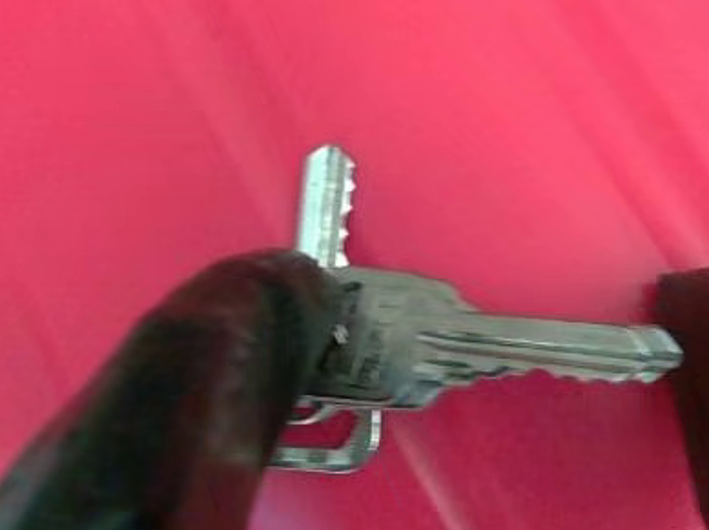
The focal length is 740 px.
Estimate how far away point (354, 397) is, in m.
0.096
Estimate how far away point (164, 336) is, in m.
0.068
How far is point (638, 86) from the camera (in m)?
0.109
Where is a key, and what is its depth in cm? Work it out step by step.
Pixel: (414, 339)
Opposite edges: (343, 334), (661, 374)
Span in the image = √((661 - 343)² + (374 - 334)²) = 321 px
Actual span ≈ 4.2 cm
Depth = focal length · actual span / span in the image = 740 · 4.2 / 321 = 9.7 cm
